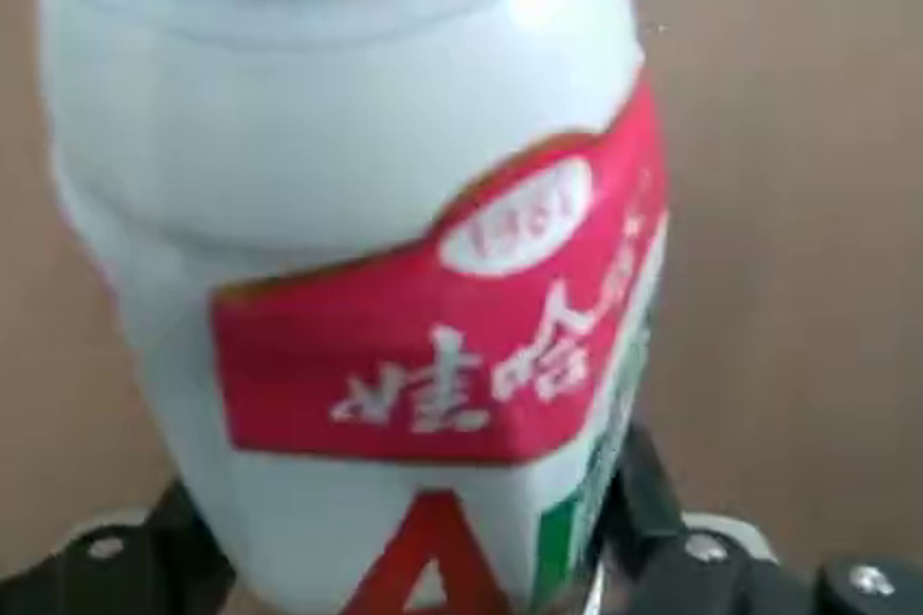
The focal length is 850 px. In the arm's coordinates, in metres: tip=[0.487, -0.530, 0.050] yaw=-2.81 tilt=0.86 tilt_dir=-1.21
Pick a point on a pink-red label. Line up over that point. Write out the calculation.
Pink-red label: at (459, 345)
Spot straight below the gripper: (453, 550)
Error right in the image ≈ 0.011 m
Error up in the image ≈ -0.028 m (measured in the arm's xy plane; from this camera angle, the point appears above the landing spot)
Image right, in the arm's axes = (cos(yaw), sin(yaw)) = (cos(-2.81), sin(-2.81)) = (-0.946, -0.326)
Image up, in the arm's axes = (-sin(yaw), cos(yaw)) = (0.326, -0.946)
Move = error right × image right + error up × image up = 0.011 × (-0.946, -0.326) + (-0.028) × (0.326, -0.946) = (-0.020, 0.023) m
Target = tip + move = (0.487, -0.530) + (-0.020, 0.023) = (0.467, -0.507) m
Distance to move = √((-0.020)² + 0.023²) = 0.030 m
Already lined up (within 0.02 m)? 0.030 ≥ 0.02, so no
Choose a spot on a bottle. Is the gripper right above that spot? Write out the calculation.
Bottle: at (356, 162)
Spot straight below the gripper: (453, 550)
Error right in the image ≈ 0.005 m (measured in the arm's xy plane; from this camera angle, the point appears left of the landing spot)
Error up in the image ≈ -0.024 m (measured in the arm's xy plane; from this camera angle, the point appears above the landing spot)
Image right, in the arm's axes = (cos(yaw), sin(yaw)) = (cos(-2.81), sin(-2.81)) = (-0.946, -0.326)
Image up, in the arm's axes = (-sin(yaw), cos(yaw)) = (0.326, -0.946)
Move = error right × image right + error up × image up = 0.005 × (-0.946, -0.326) + (-0.024) × (0.326, -0.946) = (-0.013, 0.021) m
Target = tip + move = (0.487, -0.530) + (-0.013, 0.021) = (0.474, -0.509) m
Distance to move = √((-0.013)² + 0.021²) = 0.025 m
Lined up (within 0.02 m)? 0.025 ≥ 0.02, so no
